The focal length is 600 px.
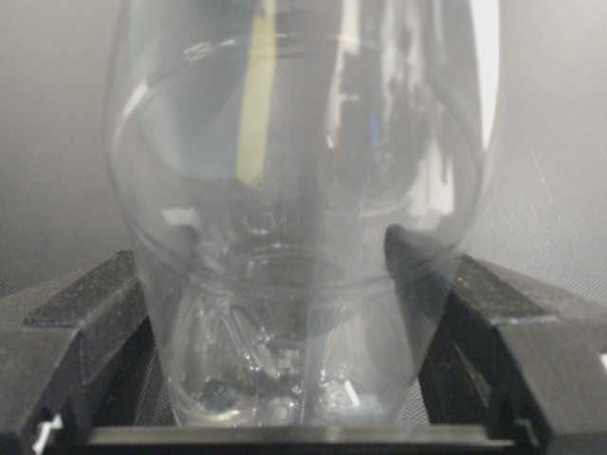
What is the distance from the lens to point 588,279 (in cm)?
16.5

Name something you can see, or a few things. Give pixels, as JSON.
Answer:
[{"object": "bottle", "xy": [293, 190]}]

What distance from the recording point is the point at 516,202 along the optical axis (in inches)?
7.11

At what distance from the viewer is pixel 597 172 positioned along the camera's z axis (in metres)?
0.175

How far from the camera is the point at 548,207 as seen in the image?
176 mm

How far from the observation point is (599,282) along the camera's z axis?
0.537 feet

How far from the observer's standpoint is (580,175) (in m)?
0.176
